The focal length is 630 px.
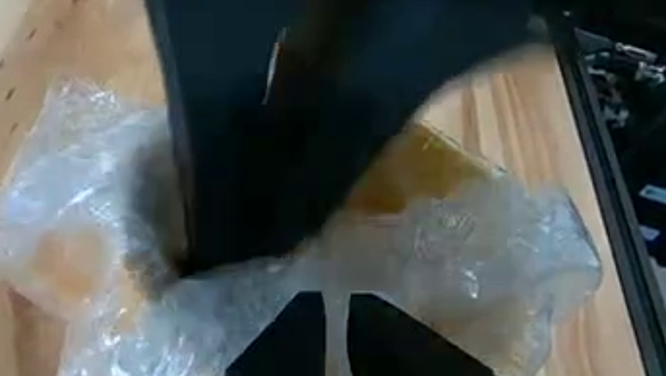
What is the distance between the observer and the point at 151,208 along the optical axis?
0.448 feet

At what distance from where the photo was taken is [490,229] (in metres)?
0.142

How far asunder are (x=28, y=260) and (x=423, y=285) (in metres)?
0.092

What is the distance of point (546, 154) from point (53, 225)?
265mm

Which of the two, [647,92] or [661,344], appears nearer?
[661,344]

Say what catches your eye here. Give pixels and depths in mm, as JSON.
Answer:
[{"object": "bubble wrap", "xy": [244, 293], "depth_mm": 131}]

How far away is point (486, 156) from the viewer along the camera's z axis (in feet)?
1.054

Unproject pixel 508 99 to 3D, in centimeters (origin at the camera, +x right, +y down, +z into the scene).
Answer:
(9.7, -4.9, 36.2)

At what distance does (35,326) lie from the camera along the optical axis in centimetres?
19.3

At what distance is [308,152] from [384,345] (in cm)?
4.7

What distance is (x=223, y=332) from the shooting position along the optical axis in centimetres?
12.7

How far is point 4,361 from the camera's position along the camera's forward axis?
0.183 m

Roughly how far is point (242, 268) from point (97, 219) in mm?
35

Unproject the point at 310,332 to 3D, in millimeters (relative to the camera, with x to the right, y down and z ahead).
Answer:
(-3, 20, 88)

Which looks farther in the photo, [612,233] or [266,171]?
[612,233]

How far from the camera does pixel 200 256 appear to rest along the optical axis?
0.449 ft

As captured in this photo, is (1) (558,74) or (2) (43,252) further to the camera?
(1) (558,74)

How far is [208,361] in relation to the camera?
0.408 ft
